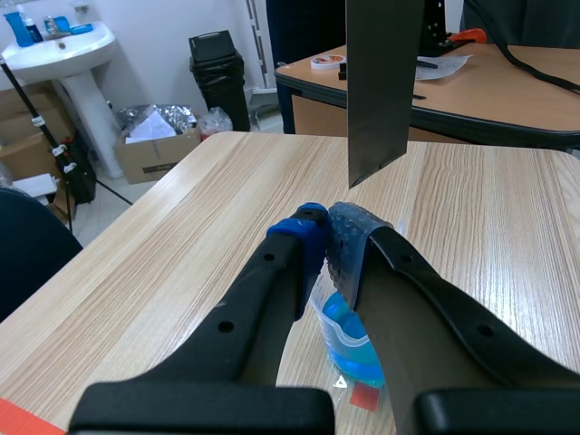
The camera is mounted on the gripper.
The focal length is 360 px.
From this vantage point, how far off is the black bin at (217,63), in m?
2.087
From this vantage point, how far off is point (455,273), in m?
0.359
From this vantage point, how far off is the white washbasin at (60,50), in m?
1.866
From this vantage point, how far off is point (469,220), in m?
0.415
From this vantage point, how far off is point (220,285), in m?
0.389
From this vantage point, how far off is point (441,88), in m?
0.676
